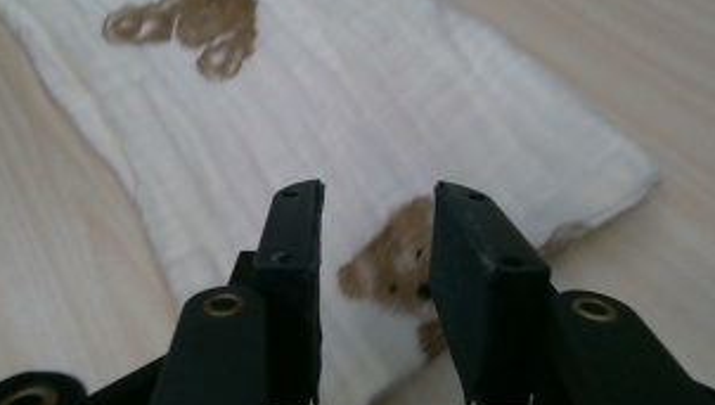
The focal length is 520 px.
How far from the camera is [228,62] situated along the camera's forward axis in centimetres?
19.8

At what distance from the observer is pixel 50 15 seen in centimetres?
21.7

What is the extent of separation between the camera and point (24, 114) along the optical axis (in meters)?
0.19

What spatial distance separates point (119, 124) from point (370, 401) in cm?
13.3

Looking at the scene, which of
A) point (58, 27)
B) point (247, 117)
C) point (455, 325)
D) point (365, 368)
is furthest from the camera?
point (58, 27)

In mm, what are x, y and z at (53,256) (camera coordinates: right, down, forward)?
(-100, 18, 164)

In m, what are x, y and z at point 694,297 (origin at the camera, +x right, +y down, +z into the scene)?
(0.094, 0.026, 0.150)

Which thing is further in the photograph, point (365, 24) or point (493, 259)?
point (365, 24)

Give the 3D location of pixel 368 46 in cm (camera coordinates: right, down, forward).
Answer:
(0.4, -6.1, 19.8)

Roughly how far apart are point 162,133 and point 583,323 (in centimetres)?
15.9

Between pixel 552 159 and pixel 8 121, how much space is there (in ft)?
0.66

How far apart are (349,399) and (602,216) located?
9.3 cm

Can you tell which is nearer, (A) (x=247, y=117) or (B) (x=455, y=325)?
(B) (x=455, y=325)

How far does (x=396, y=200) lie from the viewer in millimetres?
168

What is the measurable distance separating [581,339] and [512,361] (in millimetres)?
13

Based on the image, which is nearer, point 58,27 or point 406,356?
point 406,356

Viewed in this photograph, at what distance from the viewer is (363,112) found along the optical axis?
18.4cm

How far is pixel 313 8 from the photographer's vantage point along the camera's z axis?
20.9 cm

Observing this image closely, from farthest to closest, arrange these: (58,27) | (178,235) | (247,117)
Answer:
(58,27) → (247,117) → (178,235)

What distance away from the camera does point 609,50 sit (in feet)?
0.63

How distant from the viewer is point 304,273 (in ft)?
0.24

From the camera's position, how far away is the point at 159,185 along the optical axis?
0.17 metres

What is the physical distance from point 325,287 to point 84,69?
0.449 feet
